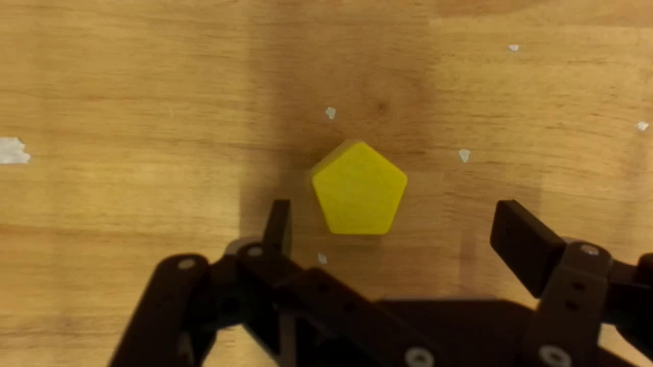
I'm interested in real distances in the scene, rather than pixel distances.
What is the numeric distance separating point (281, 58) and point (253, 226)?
8.9cm

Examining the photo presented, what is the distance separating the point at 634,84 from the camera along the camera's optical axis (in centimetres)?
19.7

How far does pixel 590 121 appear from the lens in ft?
0.652

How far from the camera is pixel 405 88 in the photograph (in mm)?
195

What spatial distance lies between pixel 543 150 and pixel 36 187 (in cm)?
26.7

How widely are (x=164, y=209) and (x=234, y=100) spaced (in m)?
0.069

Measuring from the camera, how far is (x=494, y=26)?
19.2 cm

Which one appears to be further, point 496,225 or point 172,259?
point 496,225

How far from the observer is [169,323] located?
0.275 feet

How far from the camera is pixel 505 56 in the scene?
19.4 centimetres

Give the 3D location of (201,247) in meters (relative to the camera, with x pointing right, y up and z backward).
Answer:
(-0.067, -0.034, -0.200)

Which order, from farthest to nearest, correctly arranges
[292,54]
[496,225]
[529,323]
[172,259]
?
[292,54]
[496,225]
[172,259]
[529,323]

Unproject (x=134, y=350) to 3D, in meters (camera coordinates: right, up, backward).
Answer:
(-0.039, -0.034, -0.076)

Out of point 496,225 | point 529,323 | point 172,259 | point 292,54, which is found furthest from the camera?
point 292,54

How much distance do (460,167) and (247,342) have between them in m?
0.150

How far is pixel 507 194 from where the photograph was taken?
202 millimetres

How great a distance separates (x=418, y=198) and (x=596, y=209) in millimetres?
98

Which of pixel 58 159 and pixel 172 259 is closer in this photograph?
pixel 172 259

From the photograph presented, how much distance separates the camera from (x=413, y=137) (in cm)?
19.8

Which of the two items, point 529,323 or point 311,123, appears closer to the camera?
point 529,323

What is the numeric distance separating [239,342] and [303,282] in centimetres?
13.8

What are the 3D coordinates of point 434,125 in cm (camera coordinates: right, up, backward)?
(5.6, 3.2, -19.8)

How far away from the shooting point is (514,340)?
8.2 cm
